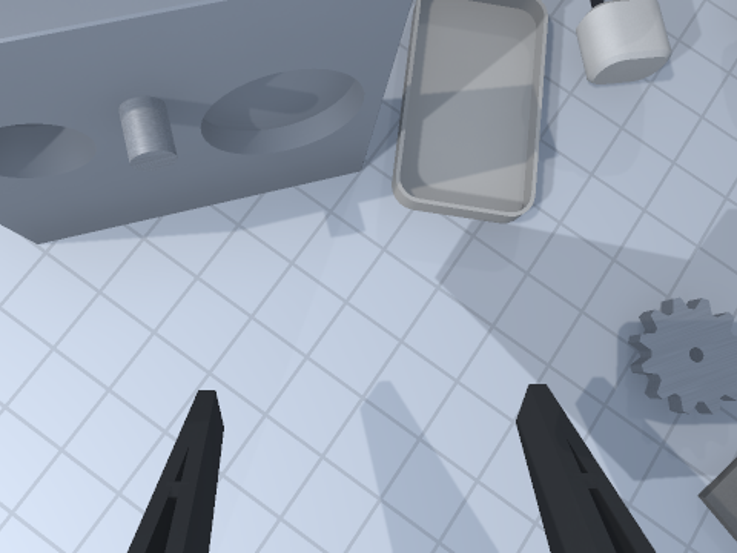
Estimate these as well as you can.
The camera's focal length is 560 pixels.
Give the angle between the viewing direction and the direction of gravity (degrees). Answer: 13°.
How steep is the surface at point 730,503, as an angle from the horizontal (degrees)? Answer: 0°.
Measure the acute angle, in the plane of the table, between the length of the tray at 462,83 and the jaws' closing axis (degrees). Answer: 81°.
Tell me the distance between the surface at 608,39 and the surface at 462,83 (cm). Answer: 6 centimetres.
